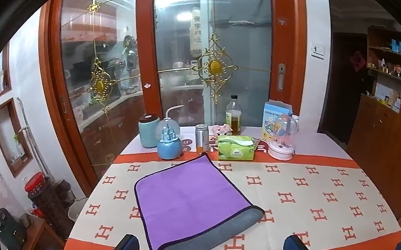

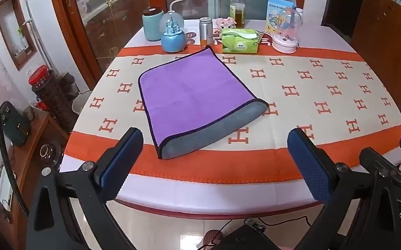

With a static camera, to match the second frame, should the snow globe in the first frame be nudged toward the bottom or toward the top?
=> toward the top
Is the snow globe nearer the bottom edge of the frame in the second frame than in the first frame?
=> no
